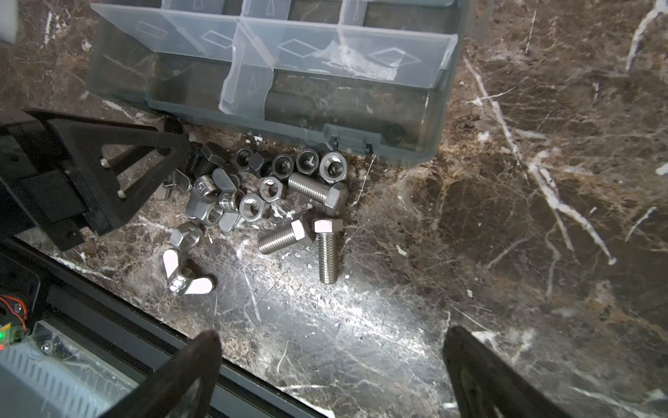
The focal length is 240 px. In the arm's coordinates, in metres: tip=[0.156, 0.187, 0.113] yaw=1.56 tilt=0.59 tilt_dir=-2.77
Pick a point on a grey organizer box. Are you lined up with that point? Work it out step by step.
Grey organizer box: pixel (325, 76)
Going straight down, the gripper lands at: (361, 281)
Offset right in the picture: about -0.030 m
Offset up in the picture: about 0.168 m
Picture right, in the arm's axes = (cos(yaw), sin(yaw)) = (cos(1.56), sin(1.56)) = (0.011, 1.000)
Picture up, in the arm's axes = (-sin(yaw), cos(yaw)) = (-1.000, 0.011)
Move = offset right * picture right + offset up * picture up = -0.030 * (0.011, 1.000) + 0.168 * (-1.000, 0.011) = (-0.168, -0.028) m
New position = tip + move = (0.156, 0.187) + (-0.168, -0.028) = (-0.012, 0.159) m
Distance to move = sqrt((-0.168)^2 + (-0.028)^2) = 0.170 m
Lined up (within 0.02 m)? 0.170 >= 0.02, so no
